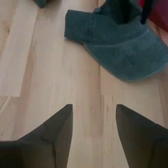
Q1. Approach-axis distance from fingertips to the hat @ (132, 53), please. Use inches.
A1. 7 inches.

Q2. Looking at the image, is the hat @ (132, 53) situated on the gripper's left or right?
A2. Right.

